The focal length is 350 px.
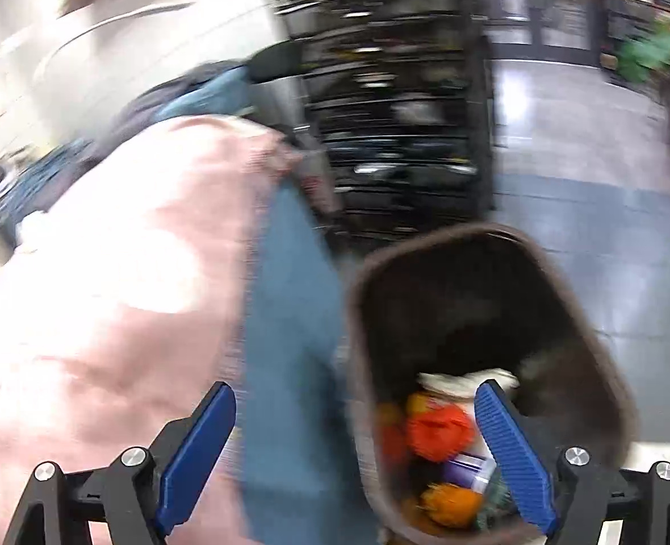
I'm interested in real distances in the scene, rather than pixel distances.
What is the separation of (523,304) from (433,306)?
0.366 ft

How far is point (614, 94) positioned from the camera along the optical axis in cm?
199.3

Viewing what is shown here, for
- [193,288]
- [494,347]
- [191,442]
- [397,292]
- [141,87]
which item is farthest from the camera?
[141,87]

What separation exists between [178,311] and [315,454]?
0.201 meters

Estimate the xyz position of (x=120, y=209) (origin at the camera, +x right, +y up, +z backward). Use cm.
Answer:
(-16.9, 5.1, -23.4)

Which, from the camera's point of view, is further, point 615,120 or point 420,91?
point 615,120

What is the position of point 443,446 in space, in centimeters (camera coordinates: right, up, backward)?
(13.8, -22.2, -39.2)

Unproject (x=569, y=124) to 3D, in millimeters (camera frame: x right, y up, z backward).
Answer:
(1500, 1004, -1757)

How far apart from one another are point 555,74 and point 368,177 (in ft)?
10.695

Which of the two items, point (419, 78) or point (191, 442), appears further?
point (419, 78)

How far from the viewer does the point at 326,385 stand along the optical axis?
40.9cm

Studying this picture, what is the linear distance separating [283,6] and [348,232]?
59.0 cm

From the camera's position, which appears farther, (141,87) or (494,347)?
(141,87)

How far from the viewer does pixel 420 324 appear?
1.429ft

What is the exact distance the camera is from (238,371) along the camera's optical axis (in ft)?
0.729

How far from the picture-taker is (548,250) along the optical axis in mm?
948

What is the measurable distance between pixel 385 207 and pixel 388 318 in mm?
446

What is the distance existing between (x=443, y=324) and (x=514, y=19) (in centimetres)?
408.5

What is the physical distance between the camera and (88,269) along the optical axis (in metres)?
0.180

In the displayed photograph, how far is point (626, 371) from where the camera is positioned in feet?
1.985

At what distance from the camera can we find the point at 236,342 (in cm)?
22.0

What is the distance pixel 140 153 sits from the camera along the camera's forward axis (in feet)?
1.042

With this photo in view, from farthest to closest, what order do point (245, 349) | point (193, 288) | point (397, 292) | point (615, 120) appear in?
1. point (615, 120)
2. point (397, 292)
3. point (245, 349)
4. point (193, 288)
